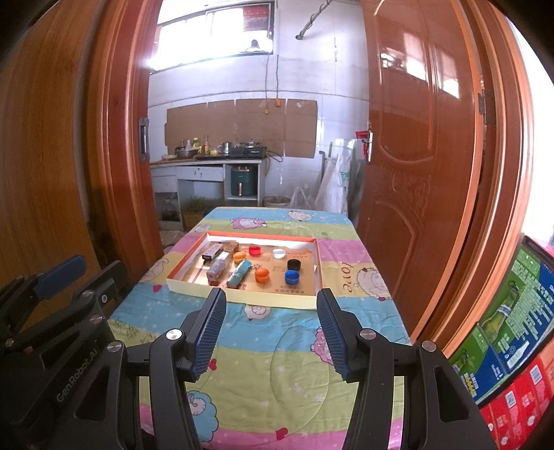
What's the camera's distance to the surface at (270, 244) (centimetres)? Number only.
56.8
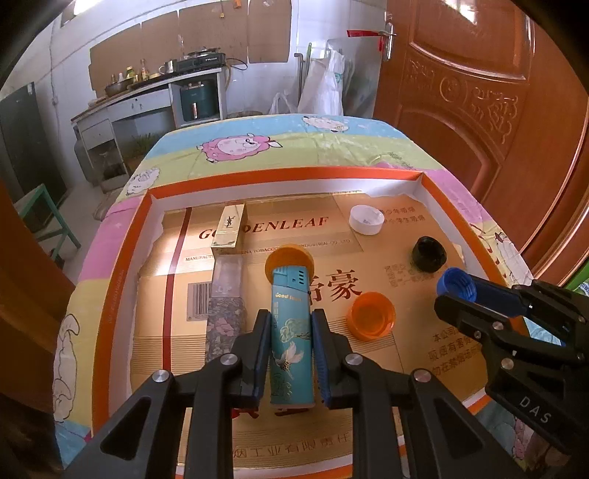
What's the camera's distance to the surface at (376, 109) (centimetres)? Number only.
81.0
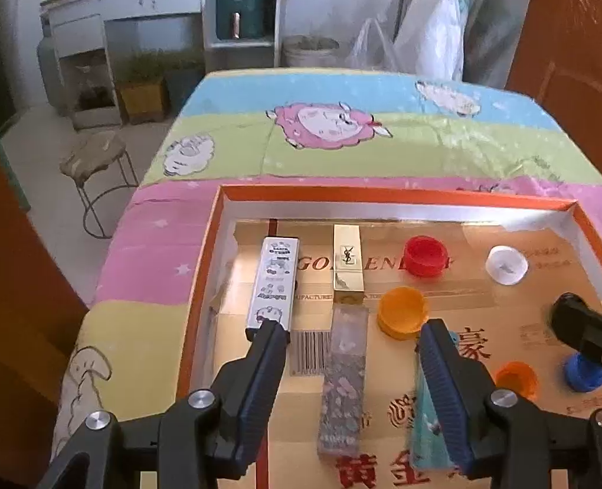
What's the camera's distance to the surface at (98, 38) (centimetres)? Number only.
130.9
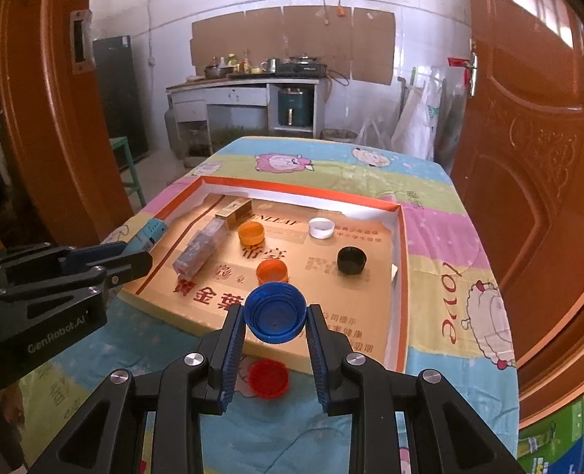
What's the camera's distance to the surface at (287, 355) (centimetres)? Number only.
16.4
